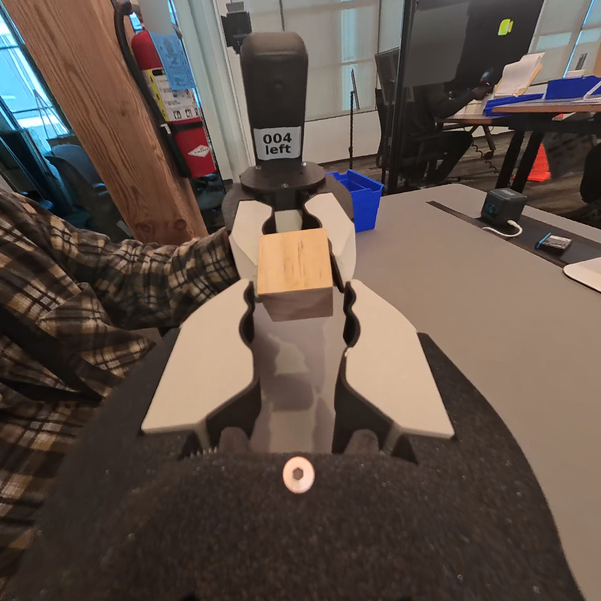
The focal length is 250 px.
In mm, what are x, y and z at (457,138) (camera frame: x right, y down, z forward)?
(1383, -1427, 2221)

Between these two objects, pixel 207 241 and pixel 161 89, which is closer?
pixel 207 241

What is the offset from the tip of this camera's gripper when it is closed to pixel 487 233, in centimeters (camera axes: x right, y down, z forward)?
(39.9, -13.3, 39.5)

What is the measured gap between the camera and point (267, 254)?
0.14 meters

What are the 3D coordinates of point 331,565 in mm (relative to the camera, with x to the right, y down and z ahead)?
(5, 41, 39)

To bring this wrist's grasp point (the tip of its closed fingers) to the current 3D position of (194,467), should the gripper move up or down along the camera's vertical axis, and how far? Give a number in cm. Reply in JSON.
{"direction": "down", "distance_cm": 4.2}

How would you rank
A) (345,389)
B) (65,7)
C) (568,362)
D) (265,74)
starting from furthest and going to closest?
(65,7), (568,362), (265,74), (345,389)

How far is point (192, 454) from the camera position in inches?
2.38

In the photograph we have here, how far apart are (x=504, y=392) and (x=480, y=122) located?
2.49 m

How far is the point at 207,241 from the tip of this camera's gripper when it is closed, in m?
0.22

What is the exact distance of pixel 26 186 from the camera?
3.17 metres

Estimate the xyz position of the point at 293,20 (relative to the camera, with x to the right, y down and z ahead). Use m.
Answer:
(-0.102, -4.257, 3.829)

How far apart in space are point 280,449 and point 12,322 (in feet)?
0.92

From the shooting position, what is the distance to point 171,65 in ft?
1.90

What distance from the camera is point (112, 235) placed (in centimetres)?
261.9

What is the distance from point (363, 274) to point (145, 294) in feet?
1.20

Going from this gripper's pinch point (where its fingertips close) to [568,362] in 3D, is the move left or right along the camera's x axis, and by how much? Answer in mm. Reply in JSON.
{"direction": "right", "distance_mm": 304}

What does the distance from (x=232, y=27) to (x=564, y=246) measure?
356.6 cm

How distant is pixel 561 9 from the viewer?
13.398ft

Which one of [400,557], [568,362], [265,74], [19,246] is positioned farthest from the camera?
[568,362]

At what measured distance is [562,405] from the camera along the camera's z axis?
250 millimetres

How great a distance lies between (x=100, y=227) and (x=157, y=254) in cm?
297.9

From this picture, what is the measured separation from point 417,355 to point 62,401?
1.121ft

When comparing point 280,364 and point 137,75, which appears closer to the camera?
point 280,364

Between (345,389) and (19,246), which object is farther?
(19,246)

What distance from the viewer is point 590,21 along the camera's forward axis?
4.22m

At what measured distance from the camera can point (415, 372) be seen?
7.6cm
